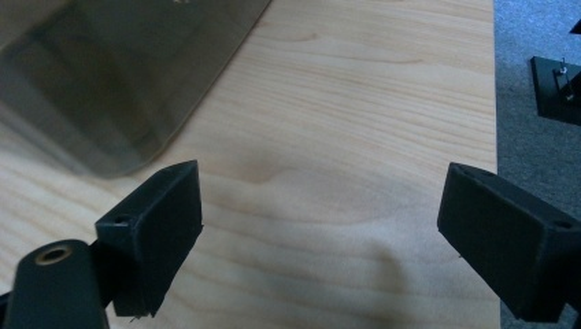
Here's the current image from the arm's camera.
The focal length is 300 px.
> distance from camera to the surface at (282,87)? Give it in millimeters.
approx. 162 millimeters
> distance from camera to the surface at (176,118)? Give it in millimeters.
approx. 142 millimeters
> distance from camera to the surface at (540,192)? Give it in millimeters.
approx. 836 millimeters
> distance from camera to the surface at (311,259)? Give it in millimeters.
approx. 115 millimeters
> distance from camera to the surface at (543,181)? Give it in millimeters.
approx. 855 millimeters
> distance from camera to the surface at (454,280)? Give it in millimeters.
approx. 112 millimeters
